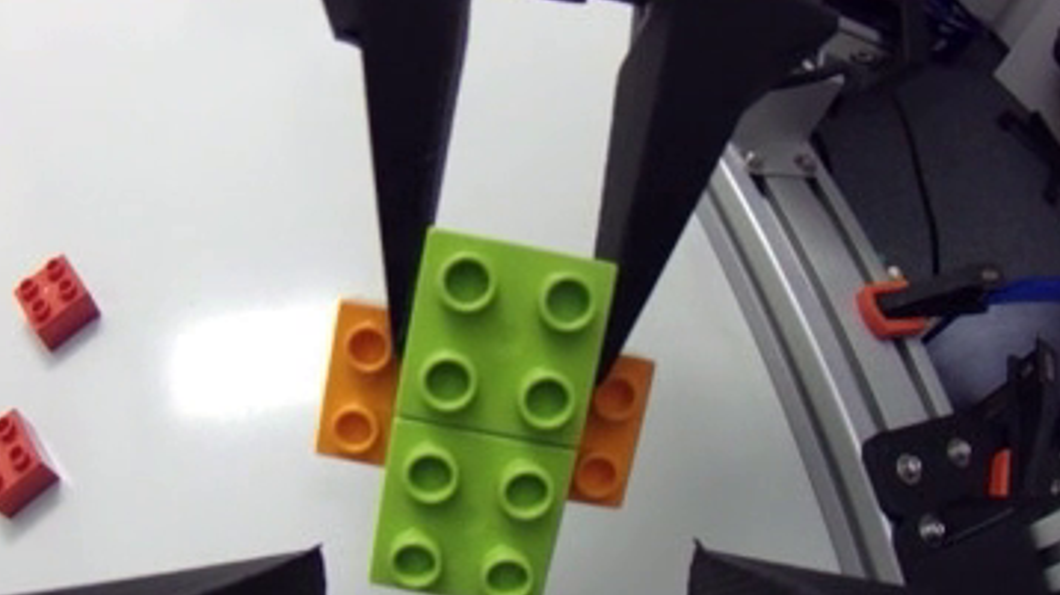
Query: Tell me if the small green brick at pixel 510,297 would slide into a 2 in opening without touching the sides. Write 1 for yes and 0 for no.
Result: 1
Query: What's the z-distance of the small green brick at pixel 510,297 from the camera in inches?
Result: 4 in.
